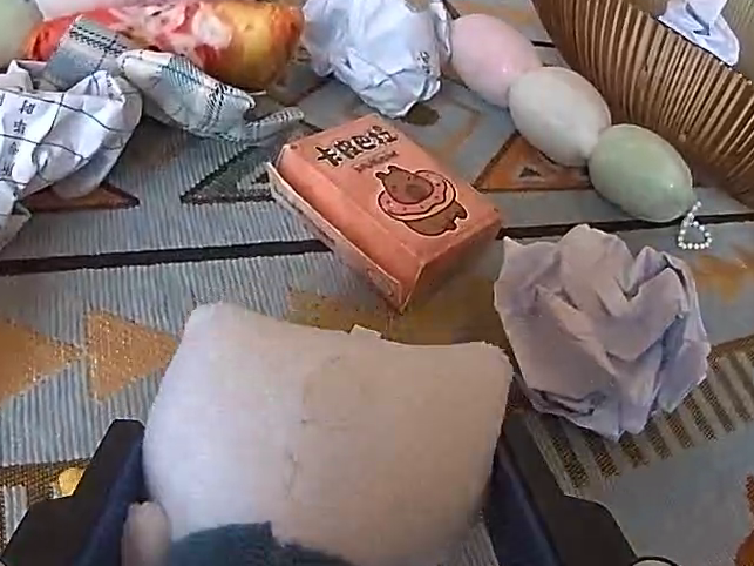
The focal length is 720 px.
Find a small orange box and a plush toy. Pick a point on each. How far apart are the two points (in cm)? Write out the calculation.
Small orange box: pixel (394, 215), depth ≈ 19.3 cm
Plush toy: pixel (317, 470), depth ≈ 9.2 cm
Gap in the image plane ≈ 4.4 cm
Depth gap = 19.3 − 9.2 = 10.1 cm
Straight-line distance = √(gap in the image plane² + depth gap²) = √(4.4² + 10.1²) = 11.0 cm
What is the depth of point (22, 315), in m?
0.169
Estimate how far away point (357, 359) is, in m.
0.107
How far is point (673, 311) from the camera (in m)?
0.160
